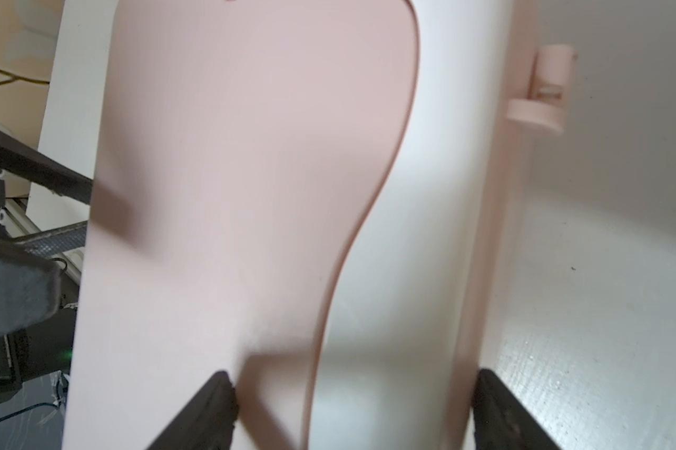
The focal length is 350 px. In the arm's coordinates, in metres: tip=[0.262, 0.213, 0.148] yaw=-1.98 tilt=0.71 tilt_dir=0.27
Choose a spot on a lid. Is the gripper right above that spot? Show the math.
Lid: at (243, 156)
Spot straight below the gripper: (348, 393)
Gap right in the picture ≈ -0.024 m
Gap up in the picture ≈ 0.060 m
Picture right, in the arm's axes = (cos(yaw), sin(yaw)) = (cos(-1.98), sin(-1.98)) = (-0.398, -0.917)
Picture up, in the arm's axes = (-sin(yaw), cos(yaw)) = (0.917, -0.398)
Move = gap right · picture right + gap up · picture up = -0.024 · (-0.398, -0.917) + 0.060 · (0.917, -0.398) = (0.065, -0.002) m
Target = tip + move = (0.262, 0.213) + (0.065, -0.002) = (0.327, 0.211) m
Distance to move = √(0.065² + (-0.002)²) = 0.065 m
Lined up (within 0.02 m)? 0.065 ≥ 0.02, so no
